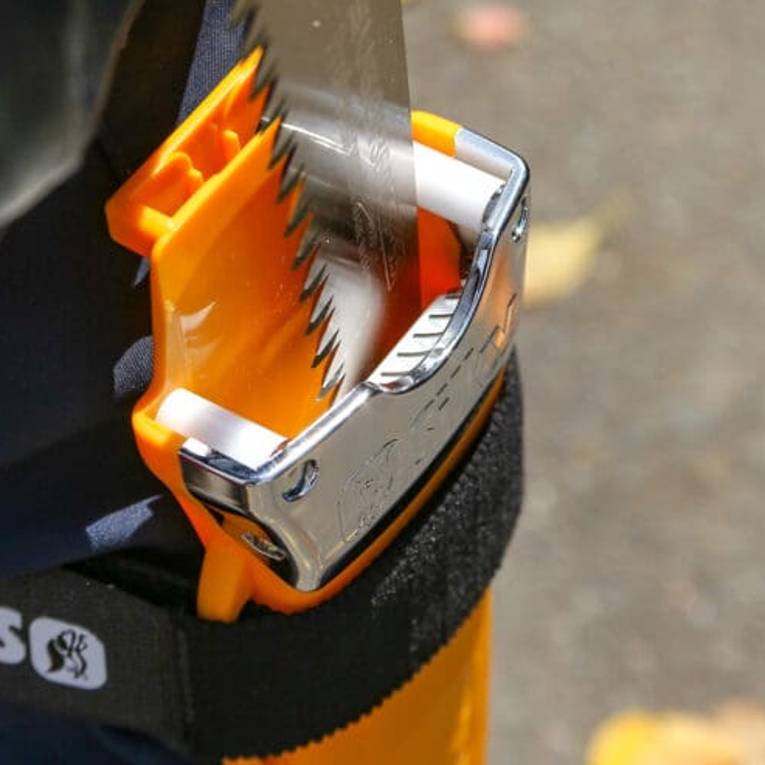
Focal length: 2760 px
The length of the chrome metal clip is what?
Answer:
Roughly 96 mm.
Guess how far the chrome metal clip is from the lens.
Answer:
Roughly 558 mm.
